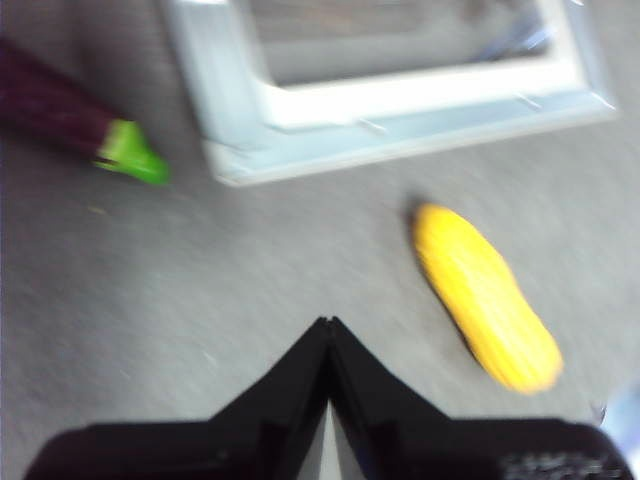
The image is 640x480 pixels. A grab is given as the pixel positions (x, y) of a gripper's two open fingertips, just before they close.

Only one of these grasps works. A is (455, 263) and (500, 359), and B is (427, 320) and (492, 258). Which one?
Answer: B

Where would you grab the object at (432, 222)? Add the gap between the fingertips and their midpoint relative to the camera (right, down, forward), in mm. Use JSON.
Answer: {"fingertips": [[426, 329], [461, 212]], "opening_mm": 84, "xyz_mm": [78, 19, 302]}

